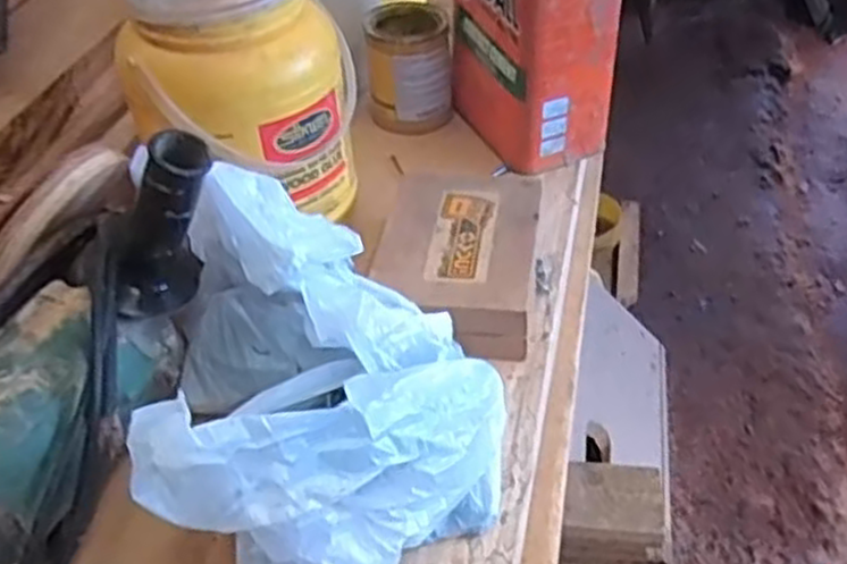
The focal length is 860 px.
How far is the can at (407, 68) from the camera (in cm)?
85.2
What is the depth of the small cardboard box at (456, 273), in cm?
69.2
